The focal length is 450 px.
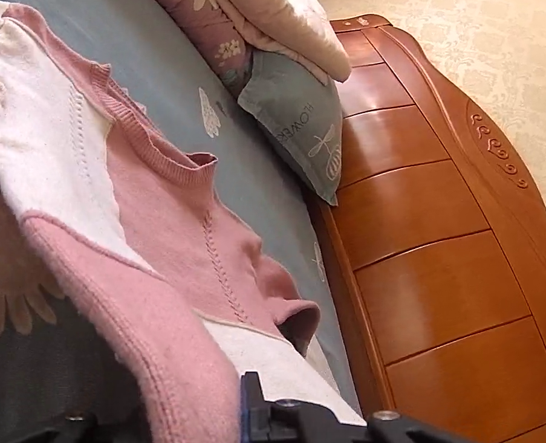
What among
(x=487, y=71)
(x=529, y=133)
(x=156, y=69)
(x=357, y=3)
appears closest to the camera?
(x=156, y=69)

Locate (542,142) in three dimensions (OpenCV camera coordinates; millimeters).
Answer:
(889, -282, 1281)

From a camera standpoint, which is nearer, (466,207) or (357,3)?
(466,207)

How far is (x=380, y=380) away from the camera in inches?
37.33

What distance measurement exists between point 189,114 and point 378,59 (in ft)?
3.690

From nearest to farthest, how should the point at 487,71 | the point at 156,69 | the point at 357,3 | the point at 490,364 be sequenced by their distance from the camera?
the point at 156,69 < the point at 490,364 < the point at 487,71 < the point at 357,3

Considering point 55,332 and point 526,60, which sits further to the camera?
point 526,60

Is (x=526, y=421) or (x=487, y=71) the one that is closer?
(x=526, y=421)

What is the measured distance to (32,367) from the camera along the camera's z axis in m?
0.227

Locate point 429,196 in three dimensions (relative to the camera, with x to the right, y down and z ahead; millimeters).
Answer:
(432, -77, 1193)

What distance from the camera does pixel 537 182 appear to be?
1231 mm

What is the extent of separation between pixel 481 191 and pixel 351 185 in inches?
14.86

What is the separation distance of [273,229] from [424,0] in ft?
5.251

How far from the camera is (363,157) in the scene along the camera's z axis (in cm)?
131.1

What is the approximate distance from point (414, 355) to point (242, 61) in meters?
0.787

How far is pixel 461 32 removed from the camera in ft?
5.399

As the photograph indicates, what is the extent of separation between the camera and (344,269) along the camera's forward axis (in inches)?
44.26

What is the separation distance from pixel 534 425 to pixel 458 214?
579 mm

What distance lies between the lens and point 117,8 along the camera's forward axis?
0.622 m

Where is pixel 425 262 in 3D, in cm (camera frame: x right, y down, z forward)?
(38.3, 9.5, 108.0)

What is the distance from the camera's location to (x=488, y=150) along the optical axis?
1.271 m

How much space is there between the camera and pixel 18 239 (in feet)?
0.856

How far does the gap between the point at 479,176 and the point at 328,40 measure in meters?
0.570
